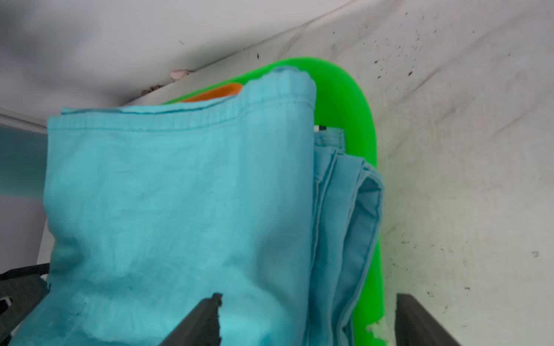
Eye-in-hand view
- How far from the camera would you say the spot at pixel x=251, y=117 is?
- 0.130 meters
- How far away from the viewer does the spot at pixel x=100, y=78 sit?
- 0.441 meters
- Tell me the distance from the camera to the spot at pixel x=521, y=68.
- 0.169 meters
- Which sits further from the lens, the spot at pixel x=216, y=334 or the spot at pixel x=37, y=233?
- The spot at pixel x=37, y=233
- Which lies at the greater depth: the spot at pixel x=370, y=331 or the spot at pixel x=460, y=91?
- The spot at pixel x=460, y=91
